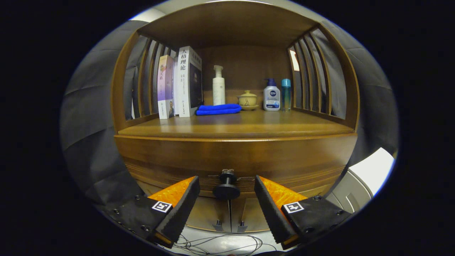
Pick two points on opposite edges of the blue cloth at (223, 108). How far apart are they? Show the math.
True size ≈ 13.1 cm
Endpoints: (196, 110), (241, 108)
Size in the image = √((241 − 196)² + (110 − 108)²) = 45 px
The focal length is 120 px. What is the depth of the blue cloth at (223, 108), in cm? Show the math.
Depth = focal length × true size ÷ size in the image = 120 × 13.1 ÷ 45 = 34.9 cm
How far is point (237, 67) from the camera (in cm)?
42.3
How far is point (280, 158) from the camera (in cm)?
15.6
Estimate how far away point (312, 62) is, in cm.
22.7
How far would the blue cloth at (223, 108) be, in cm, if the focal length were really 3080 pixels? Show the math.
Depth = focal length × true size ÷ size in the image = 3080 × 13.1 ÷ 45 = 896.6 cm
